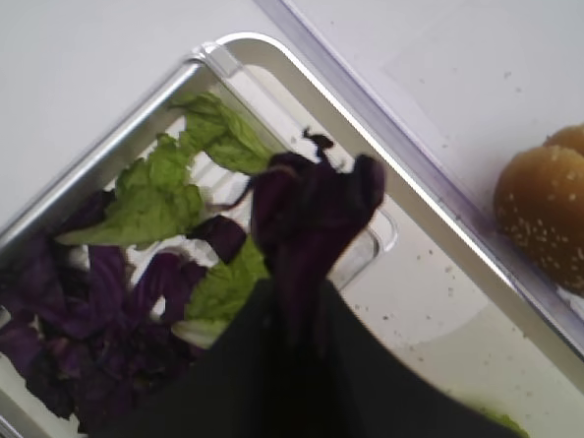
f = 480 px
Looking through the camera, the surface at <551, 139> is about 236 mm away.
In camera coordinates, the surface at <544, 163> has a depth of 214 mm.
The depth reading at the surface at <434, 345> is 284 mm.
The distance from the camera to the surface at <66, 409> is 249 mm.
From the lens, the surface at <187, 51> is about 268 mm away.
